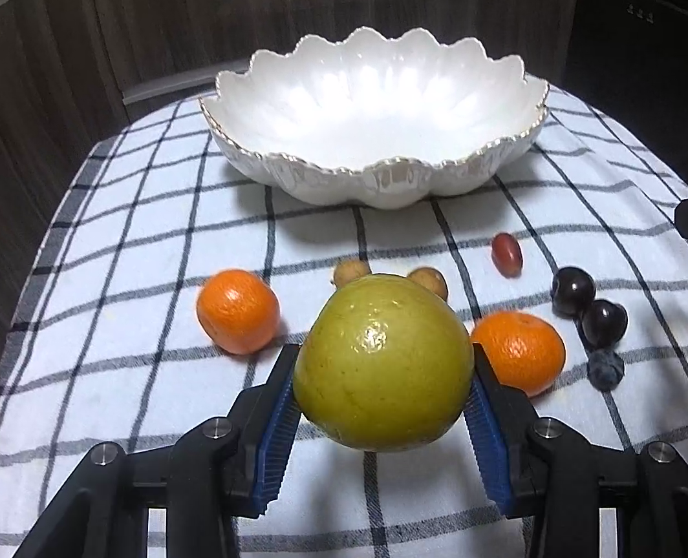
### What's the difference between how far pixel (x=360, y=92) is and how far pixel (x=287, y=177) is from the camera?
16.1 cm.

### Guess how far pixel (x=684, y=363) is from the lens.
16.3 cm.

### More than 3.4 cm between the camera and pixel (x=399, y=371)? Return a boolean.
True

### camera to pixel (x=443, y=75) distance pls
36.1 cm.

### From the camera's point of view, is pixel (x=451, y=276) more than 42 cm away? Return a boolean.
False

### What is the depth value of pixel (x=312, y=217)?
27.8 cm.

